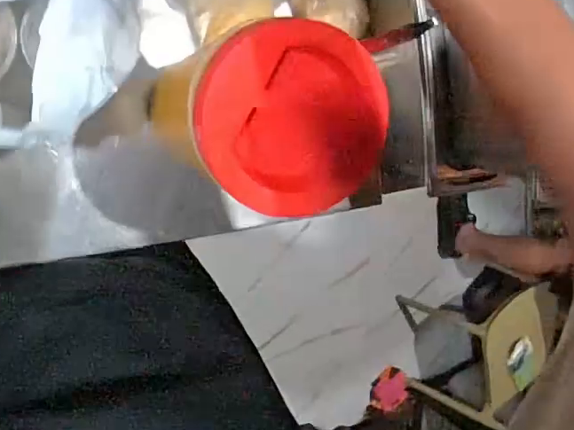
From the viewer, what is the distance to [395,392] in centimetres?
205.2

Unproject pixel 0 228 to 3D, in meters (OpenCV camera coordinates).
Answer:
(-0.326, 0.017, 0.566)

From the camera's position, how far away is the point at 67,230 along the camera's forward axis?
605 millimetres

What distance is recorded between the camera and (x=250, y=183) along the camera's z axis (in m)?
0.437

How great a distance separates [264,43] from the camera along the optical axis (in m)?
0.399

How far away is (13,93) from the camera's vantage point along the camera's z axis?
53.2 cm

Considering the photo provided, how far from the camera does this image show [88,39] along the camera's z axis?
0.431 meters

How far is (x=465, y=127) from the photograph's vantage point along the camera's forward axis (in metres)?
0.668

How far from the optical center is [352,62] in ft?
1.403

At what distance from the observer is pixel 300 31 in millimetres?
405
